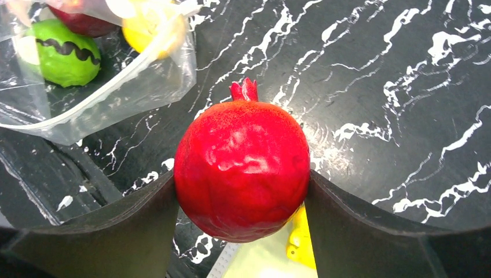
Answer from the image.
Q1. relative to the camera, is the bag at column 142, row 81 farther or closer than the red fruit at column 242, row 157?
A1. farther

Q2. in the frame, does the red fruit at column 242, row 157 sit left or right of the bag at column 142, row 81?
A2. right

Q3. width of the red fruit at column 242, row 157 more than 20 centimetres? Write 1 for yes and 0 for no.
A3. 0

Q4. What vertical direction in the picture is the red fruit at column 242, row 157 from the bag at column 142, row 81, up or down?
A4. down

